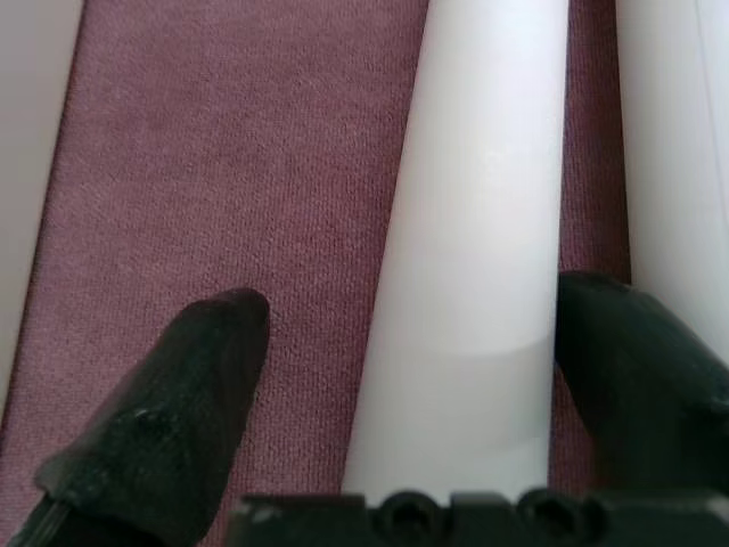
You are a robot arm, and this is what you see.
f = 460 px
| more distant: the spot at x=635, y=300 or the spot at x=301, y=18 | the spot at x=301, y=18 |
| the tabletop at x=308, y=205 z-depth | 11.8 cm |
| extra depth of the spot at x=80, y=81 over the spot at x=213, y=282 | 2.6 cm |
| the spot at x=80, y=81–the tabletop at x=308, y=205 distance | 9.0 cm |
| the spot at x=426, y=352 ↔ the spot at x=635, y=300 distance | 3.6 cm |
| the spot at x=426, y=352 z-depth | 7.9 cm |
| measured depth of the spot at x=342, y=445 | 10.2 cm |
| estimated 3D distance, the spot at x=213, y=282 to the spot at x=301, y=18 | 8.3 cm |
